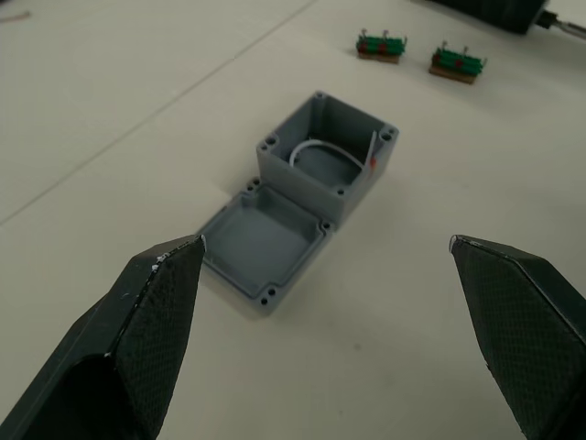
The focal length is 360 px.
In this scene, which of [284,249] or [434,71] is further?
[434,71]

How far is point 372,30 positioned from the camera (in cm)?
39.7

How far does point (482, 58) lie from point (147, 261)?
418 mm

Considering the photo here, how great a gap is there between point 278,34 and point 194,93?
124 mm

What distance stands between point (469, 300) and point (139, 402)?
0.262ft

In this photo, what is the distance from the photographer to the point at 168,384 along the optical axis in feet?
0.242

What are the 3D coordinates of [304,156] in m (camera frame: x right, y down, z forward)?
(0.010, -0.049, 0.300)

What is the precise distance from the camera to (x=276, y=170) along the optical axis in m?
0.255

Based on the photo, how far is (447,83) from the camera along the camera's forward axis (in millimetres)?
353

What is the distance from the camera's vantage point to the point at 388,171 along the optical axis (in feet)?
0.965

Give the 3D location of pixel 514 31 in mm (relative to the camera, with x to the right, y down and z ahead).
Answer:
(246, -203, 397)

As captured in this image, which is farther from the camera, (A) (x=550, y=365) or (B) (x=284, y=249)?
(B) (x=284, y=249)

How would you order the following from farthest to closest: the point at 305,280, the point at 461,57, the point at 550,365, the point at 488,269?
the point at 461,57
the point at 305,280
the point at 488,269
the point at 550,365

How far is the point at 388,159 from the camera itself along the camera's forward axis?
0.939ft

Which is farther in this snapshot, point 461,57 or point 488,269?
point 461,57

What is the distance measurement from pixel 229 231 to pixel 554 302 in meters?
0.217

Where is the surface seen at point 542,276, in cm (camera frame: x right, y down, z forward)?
(4.9, 1.2, 7.0)

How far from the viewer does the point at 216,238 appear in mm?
257

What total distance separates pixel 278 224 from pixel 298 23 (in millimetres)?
263

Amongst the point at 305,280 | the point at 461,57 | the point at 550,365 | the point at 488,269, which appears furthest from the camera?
the point at 461,57

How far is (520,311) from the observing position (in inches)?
2.78

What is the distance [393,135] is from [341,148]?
50 millimetres

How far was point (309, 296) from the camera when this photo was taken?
23.5cm
